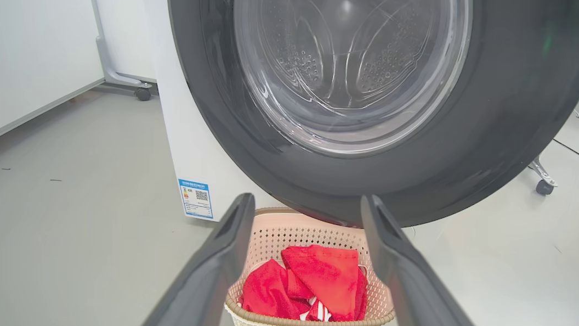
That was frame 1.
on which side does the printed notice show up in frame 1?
left
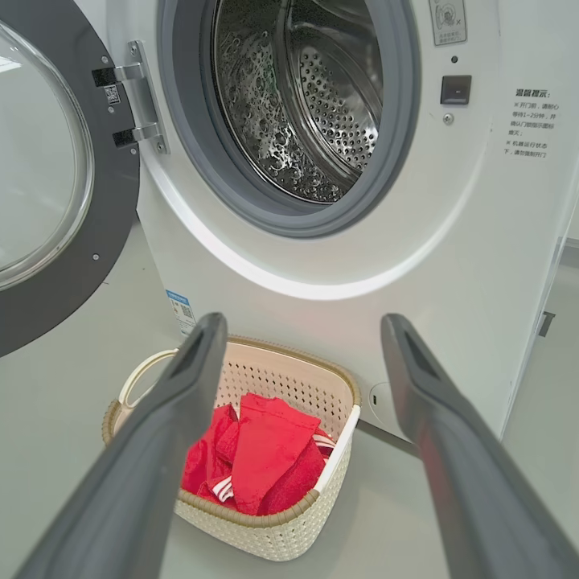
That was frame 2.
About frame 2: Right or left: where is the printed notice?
right
